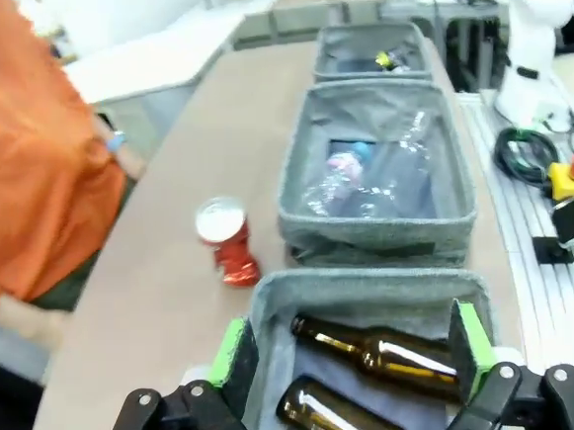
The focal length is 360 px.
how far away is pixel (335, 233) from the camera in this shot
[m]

0.379 meters

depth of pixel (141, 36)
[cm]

181.5 centimeters

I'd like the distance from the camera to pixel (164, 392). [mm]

360 millimeters

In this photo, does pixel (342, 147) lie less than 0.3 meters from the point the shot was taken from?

no

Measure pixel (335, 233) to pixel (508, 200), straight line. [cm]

45.2 centimeters

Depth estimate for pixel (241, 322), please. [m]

0.125 meters

